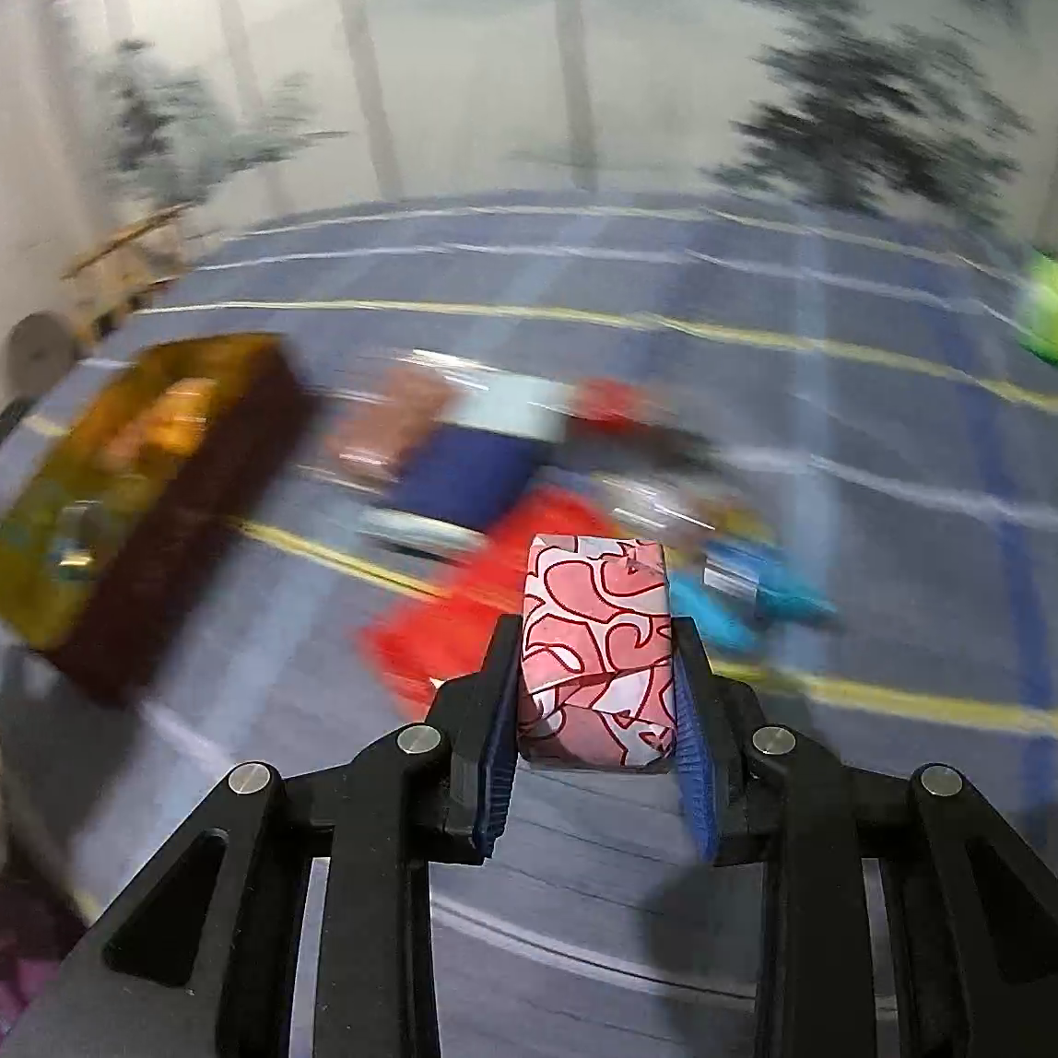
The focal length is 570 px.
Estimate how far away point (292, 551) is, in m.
0.245
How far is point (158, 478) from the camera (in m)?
0.224
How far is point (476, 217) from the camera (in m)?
0.549
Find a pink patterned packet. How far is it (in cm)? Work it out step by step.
Pixel: (597, 623)
Edge pixels: (523, 649), (670, 655)
Apparent span = √((670 − 523)² + (655 − 649)²) = 147 px
Actual span ≈ 2.8 cm
Distance from the camera = focal length × actual span ÷ apparent span = 570 × 2.8 ÷ 147 = 10.9 cm
